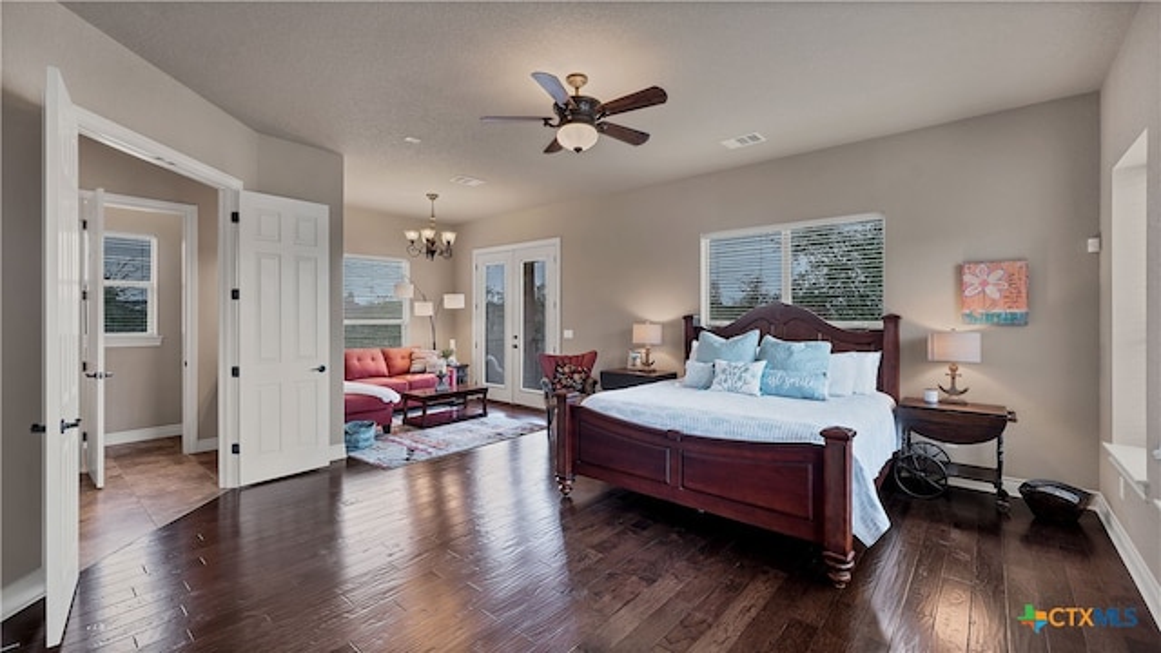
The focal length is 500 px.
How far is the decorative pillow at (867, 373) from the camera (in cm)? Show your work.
Edges: (867, 352), (866, 394)
True size ~ 34.5 cm
Size in pixels = sqrt((867 - 866)**2 + (394 - 352)**2) = 42 px
Depth = focal length * true size / size in pixels = 500 * 34.5 / 42 = 410.7 cm
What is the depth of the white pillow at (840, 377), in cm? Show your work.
Edges: (842, 352), (842, 396)
True size ~ 35.4 cm
Size in pixels = 396 - 352 = 44 px
Depth = focal length * true size / size in pixels = 500 * 35.4 / 44 = 402.3 cm
